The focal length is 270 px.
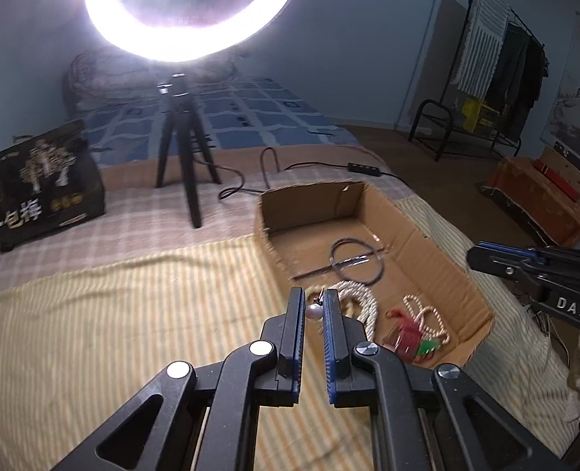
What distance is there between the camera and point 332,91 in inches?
63.03

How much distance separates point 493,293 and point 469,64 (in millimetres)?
1816

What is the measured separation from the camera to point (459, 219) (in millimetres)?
1074

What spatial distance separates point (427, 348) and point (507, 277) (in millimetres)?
134

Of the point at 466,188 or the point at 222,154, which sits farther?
the point at 466,188

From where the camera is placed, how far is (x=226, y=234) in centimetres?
33.8

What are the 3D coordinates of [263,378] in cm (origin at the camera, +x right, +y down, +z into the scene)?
(-0.9, 4.3, 7.1)

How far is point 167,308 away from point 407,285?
0.906 ft

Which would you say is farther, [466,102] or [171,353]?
[466,102]

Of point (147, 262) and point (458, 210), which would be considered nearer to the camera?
point (147, 262)

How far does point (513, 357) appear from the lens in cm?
22.3

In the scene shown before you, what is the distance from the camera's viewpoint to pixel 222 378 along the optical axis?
0.07 m

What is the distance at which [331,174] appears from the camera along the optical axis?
49.3cm

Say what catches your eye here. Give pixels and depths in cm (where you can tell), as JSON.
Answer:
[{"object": "shallow cardboard box", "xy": [453, 270], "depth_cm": 25.5}, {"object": "black tripod", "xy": [185, 163], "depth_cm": 32.1}, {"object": "beaded string", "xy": [425, 316]}, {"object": "black printed bag", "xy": [37, 184]}, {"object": "thin metal hoop", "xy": [356, 260]}, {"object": "striped yellow blanket", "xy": [116, 323], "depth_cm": 21.9}]

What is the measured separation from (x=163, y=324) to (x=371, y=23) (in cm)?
192.5

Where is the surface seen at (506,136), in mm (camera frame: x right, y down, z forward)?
(1943, -898, 1700)

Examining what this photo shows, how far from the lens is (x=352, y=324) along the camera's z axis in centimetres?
9.5

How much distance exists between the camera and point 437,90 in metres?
1.77
